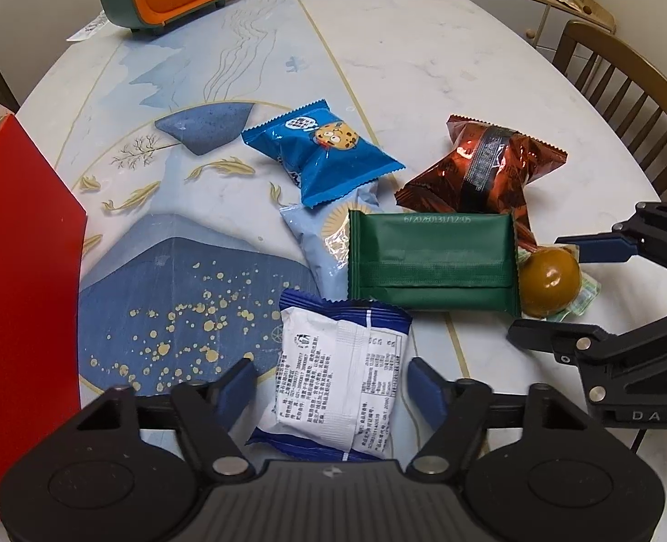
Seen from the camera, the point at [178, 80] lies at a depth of 288 millimetres.
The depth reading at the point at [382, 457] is 133 millimetres.
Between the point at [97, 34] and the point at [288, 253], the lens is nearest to the point at [288, 253].
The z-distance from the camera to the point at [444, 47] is 322 millimetres.
